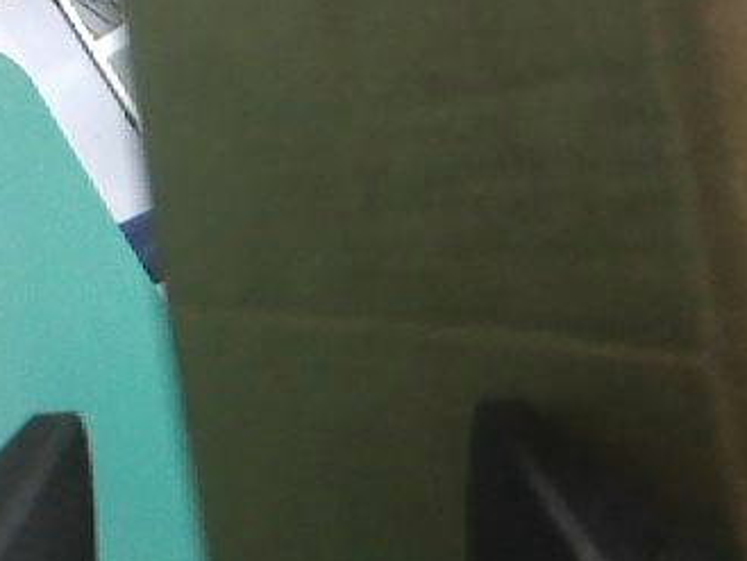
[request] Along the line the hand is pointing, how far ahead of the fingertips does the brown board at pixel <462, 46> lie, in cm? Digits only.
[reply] 1.7
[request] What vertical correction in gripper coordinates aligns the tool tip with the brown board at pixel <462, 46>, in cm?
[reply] 4.4 up
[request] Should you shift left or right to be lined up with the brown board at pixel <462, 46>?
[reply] right
